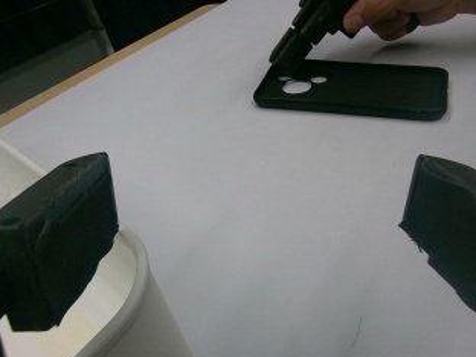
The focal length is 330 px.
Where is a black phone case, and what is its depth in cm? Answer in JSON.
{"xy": [365, 89], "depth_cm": 31.2}
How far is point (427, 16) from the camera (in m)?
0.327
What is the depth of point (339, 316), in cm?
16.4
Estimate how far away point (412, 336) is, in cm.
15.2
